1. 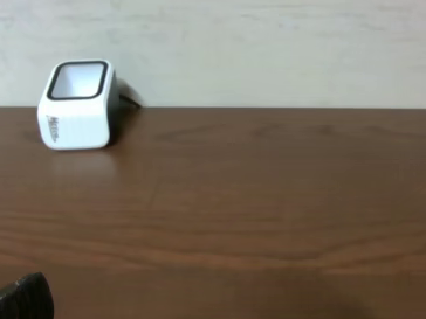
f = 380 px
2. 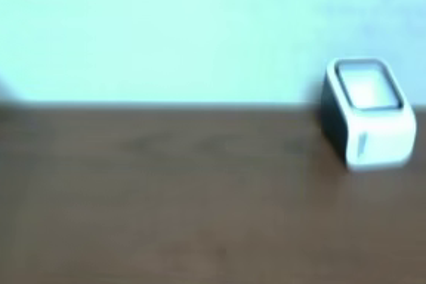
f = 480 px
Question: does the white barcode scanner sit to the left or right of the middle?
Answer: Right.

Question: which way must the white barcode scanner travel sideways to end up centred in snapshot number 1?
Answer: Right.

